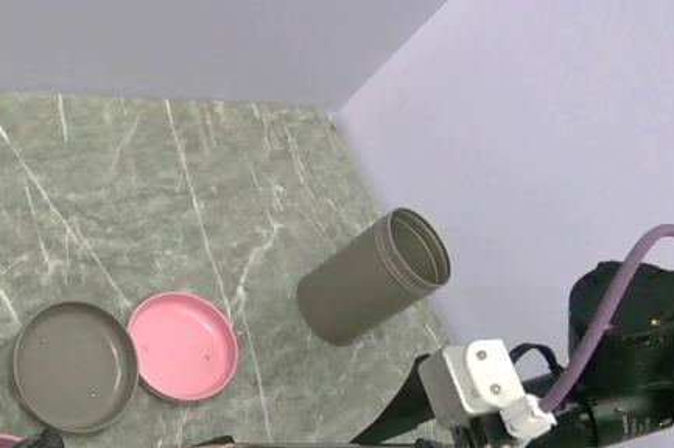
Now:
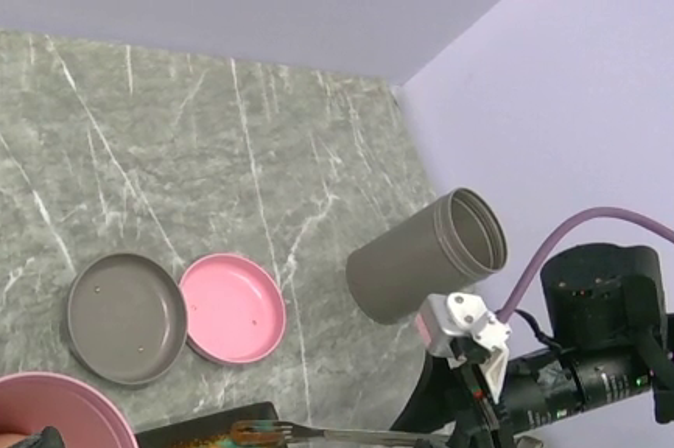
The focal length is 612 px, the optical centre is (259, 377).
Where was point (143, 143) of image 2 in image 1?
[82, 190]
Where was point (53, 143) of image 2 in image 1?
out of view
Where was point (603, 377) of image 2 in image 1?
moved
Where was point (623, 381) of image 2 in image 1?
moved
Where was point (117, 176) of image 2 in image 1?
[57, 224]
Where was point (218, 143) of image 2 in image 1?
[158, 183]
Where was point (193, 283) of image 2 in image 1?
[142, 324]
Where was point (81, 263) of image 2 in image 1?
[26, 314]
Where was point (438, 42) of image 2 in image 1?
[367, 68]
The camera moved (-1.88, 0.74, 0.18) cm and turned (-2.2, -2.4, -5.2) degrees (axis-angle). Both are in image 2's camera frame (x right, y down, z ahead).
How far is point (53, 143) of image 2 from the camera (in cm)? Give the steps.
Same point in image 1: out of view, so can't triangulate
Depth by eye ≈ 55.7 cm
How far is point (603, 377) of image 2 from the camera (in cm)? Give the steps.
Same point in image 1: it moved, so can't triangulate
Depth by eye ≈ 43.7 cm
